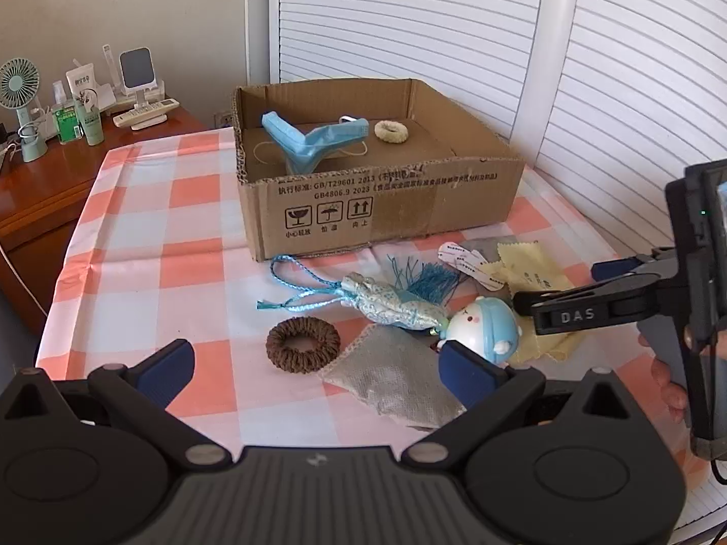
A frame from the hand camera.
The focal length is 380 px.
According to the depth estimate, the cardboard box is 294 mm from the camera.
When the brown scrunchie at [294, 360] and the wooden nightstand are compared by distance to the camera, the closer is the brown scrunchie.
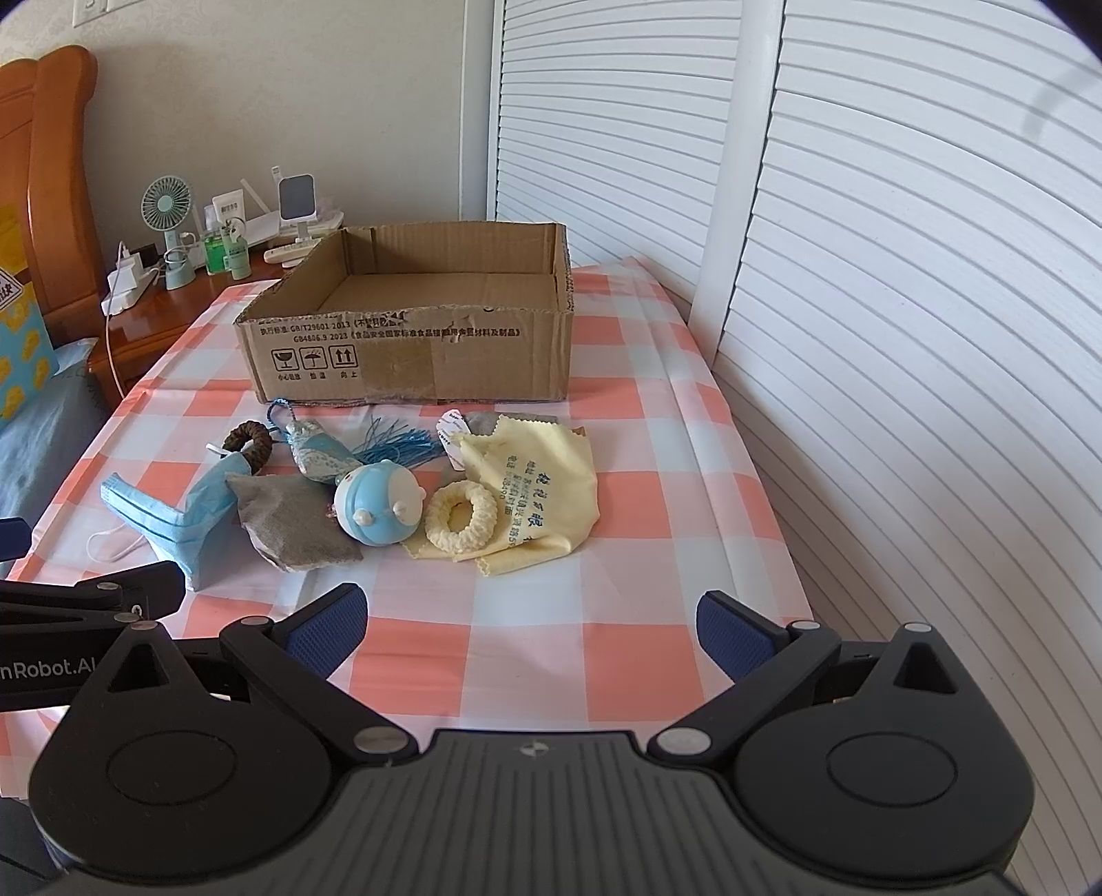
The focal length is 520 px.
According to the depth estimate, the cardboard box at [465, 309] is 331 mm from the camera.
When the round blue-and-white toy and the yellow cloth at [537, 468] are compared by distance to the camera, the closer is the round blue-and-white toy.
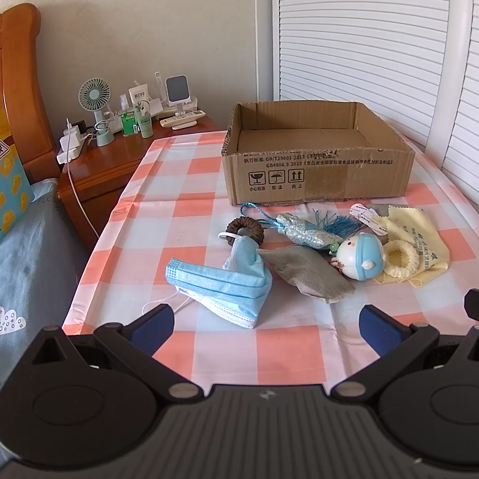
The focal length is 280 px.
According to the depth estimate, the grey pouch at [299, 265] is 266 mm from the camera.
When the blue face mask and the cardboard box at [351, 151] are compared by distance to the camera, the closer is the blue face mask.
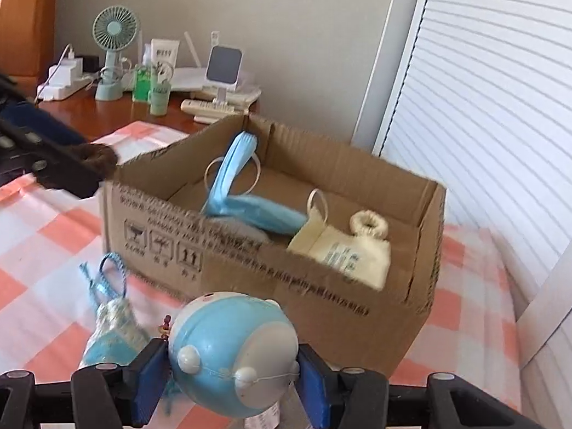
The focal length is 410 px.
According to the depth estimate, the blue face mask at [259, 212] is 350 mm from the camera.
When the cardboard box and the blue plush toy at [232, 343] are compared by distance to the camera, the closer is the blue plush toy.
